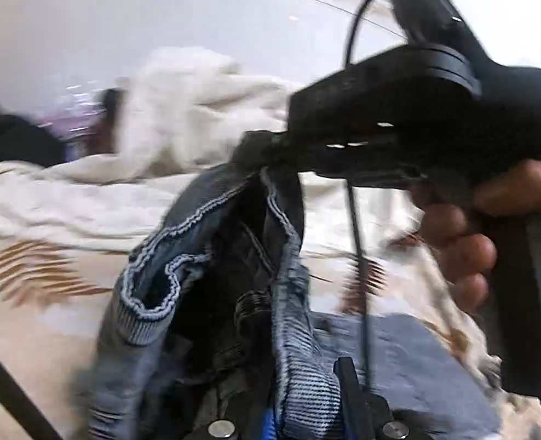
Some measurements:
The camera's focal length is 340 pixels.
Would you say the point at column 453, row 60 lies more than 4.6cm from where the camera is? Answer yes or no.
yes

Compute the depth of the point at column 139, row 226 in camera coordinates.
45.0cm

What distance is there between the point at column 139, row 226 and the point at column 43, row 114?
38.6cm

What's the range from the camera to the point at column 43, row 114?
55.4cm

Check whether the distance from the camera to the point at column 85, row 303 exceeds 70cm. Answer yes or no.
no

